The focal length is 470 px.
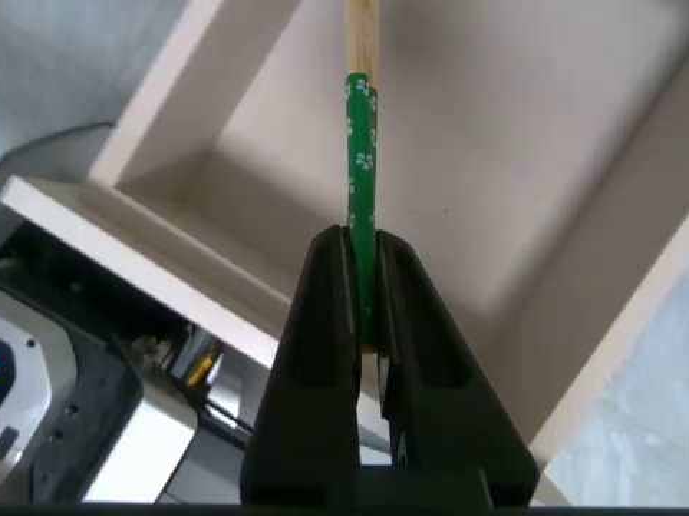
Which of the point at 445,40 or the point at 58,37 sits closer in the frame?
the point at 445,40

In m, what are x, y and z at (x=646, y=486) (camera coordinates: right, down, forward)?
(0.530, 0.403, 0.845)

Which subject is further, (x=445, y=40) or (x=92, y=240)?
(x=445, y=40)

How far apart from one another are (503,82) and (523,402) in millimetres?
274

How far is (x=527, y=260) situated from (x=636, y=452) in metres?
0.625

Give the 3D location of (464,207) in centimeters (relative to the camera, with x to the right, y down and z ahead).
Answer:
(10.9, -4.7, 43.6)

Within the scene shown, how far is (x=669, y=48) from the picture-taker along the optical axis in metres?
0.421

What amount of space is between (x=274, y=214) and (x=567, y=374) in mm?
272

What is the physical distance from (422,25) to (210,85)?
0.205 m

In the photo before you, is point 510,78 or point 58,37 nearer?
point 510,78

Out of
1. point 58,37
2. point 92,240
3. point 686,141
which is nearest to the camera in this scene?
point 92,240

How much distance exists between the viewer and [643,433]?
831 mm

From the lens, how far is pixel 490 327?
444mm

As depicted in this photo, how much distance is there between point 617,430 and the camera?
833 mm

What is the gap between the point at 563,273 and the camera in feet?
1.328

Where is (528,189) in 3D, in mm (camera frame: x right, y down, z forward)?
(167, -62, 434)

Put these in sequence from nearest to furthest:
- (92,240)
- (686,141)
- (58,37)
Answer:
1. (92,240)
2. (686,141)
3. (58,37)

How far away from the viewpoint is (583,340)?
0.323 m

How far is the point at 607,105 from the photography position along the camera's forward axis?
0.427 metres

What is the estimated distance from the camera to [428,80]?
0.425m

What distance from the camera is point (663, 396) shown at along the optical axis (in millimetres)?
809

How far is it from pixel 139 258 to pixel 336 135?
234 millimetres

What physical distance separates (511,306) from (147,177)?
0.329 metres
